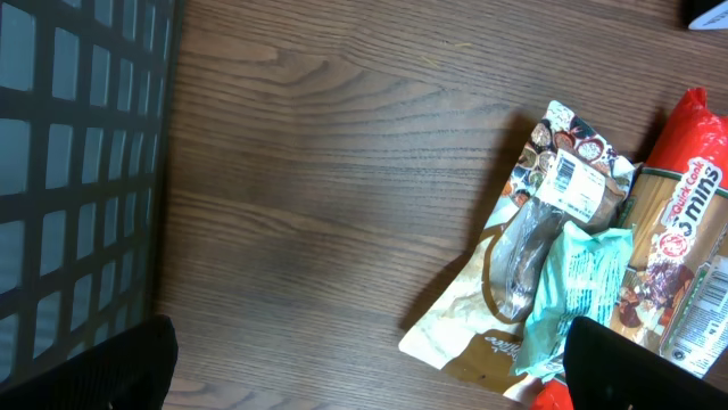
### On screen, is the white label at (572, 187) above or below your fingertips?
above

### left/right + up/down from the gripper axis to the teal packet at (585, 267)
right 16 cm; down 8 cm

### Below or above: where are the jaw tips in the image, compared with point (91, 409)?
above

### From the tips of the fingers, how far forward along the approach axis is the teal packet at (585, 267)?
15 cm

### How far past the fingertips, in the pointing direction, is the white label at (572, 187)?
18 cm

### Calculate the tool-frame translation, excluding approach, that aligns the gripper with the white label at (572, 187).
right 15 cm; down 3 cm

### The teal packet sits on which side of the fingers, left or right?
right

